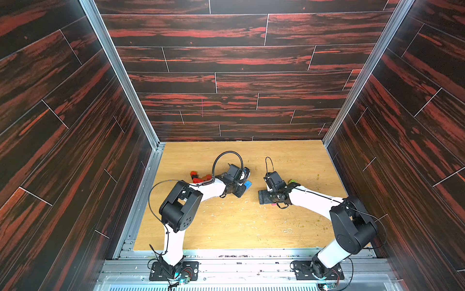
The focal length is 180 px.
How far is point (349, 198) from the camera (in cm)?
49.5
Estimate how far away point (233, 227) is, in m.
0.878
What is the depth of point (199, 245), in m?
0.825
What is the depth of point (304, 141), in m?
1.251
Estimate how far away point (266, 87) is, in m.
0.926
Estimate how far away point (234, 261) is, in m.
0.785
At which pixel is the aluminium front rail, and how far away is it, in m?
(220, 270), 0.764 m
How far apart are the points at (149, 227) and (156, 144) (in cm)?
58.7
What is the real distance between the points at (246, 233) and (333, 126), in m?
0.843
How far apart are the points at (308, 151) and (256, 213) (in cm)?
59.7
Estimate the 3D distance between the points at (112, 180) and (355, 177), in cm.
123.6
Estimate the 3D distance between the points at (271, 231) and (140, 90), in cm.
99.1
